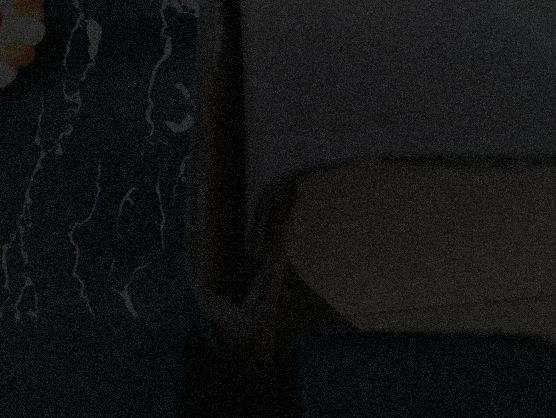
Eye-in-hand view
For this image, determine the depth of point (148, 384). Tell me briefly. About 32 mm from the camera.
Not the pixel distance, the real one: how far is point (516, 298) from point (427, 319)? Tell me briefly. Somewhere around 40 mm.
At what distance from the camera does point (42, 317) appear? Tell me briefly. Approximately 216 mm.
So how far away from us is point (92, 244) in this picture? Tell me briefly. Roughly 225 mm.
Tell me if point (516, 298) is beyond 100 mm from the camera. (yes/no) yes
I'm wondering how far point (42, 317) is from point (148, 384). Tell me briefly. Roughly 215 mm.
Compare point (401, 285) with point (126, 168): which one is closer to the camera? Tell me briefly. Point (401, 285) is closest.
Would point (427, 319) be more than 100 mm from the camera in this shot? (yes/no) yes
